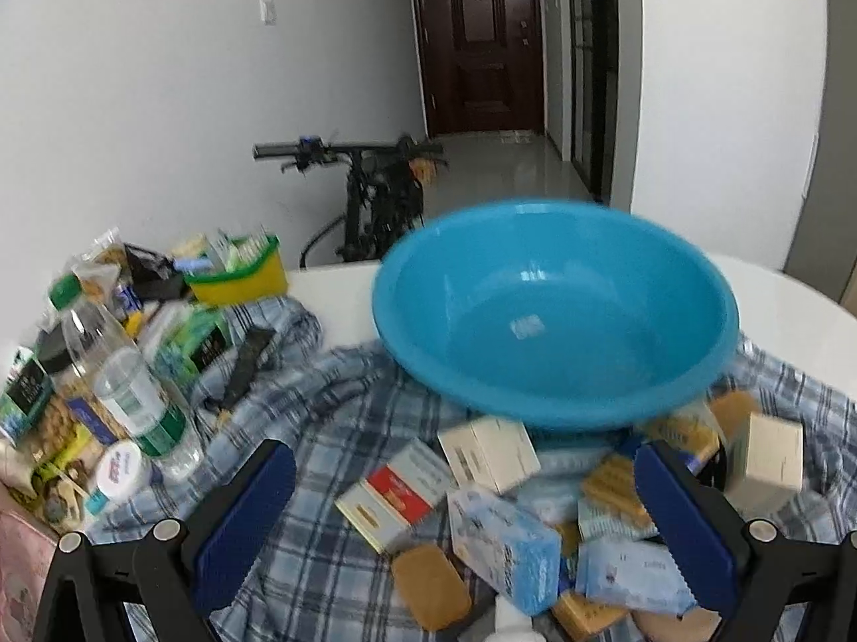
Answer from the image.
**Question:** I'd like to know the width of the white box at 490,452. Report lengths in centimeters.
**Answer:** 6.1cm

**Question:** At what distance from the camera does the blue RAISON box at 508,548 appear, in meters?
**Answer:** 0.204m

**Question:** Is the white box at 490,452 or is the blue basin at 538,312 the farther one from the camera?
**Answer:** The blue basin

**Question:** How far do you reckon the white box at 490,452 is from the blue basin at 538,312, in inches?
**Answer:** 9.7in

